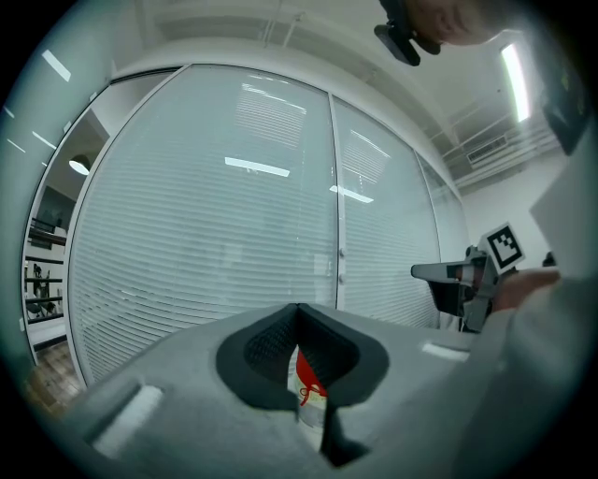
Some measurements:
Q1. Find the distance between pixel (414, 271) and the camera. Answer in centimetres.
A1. 19.8 cm

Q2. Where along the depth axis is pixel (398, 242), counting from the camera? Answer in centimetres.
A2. 68.5 cm

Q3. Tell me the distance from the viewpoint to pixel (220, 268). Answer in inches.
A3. 14.7 in

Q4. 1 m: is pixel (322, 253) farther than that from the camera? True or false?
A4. false

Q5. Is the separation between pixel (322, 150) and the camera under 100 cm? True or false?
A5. true

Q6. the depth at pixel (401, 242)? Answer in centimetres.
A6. 69.7 cm

